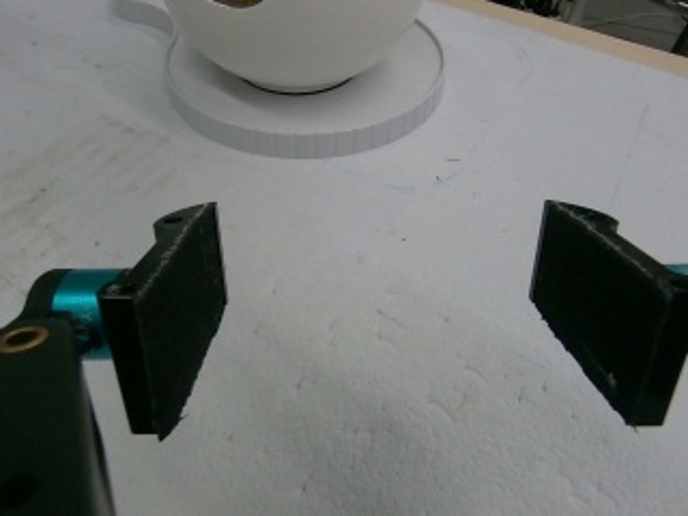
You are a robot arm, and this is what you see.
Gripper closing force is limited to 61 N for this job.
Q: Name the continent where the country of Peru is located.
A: Peru is in South America.
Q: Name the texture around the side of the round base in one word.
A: Ridged
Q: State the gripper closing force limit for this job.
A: The closing force limit is 61 N.
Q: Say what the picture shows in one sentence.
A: An open black gripper is held above a scuffed white surface, with a rounded white vessel on a round base in front of it.
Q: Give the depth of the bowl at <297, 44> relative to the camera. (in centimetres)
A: Around 20.6 centimeters.
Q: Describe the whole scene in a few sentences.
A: Two black gripper jaws with teal fittings reach in from the left and right over a worn white surface. Beyond them, a rounded white vessel sits on a flat, round white base with a ridged rim. A light brown edge and some dark clutter show at the top right.
